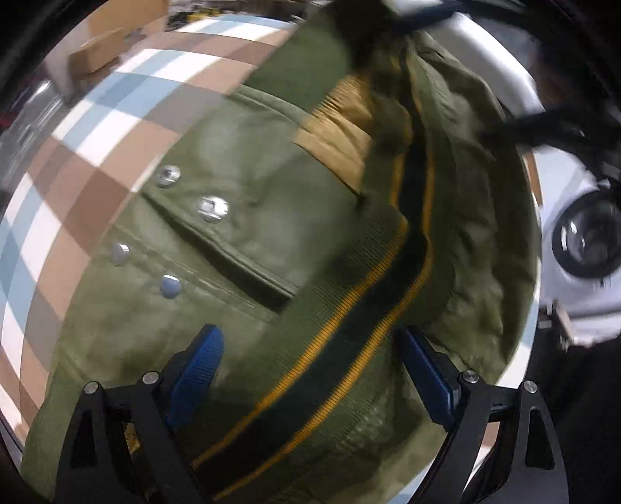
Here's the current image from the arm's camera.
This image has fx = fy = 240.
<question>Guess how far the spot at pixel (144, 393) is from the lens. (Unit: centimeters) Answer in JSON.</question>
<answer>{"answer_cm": 5.6}</answer>
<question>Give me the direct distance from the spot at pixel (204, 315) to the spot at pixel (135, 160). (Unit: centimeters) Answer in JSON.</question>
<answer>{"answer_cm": 17.5}</answer>
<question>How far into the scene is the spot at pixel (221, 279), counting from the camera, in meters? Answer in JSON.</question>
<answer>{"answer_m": 0.136}</answer>
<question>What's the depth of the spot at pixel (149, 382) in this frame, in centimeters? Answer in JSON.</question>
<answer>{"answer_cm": 6.2}</answer>
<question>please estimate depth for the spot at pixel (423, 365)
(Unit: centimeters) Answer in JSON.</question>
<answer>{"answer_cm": 8.6}</answer>
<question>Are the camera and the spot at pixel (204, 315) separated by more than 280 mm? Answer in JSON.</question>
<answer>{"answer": false}</answer>
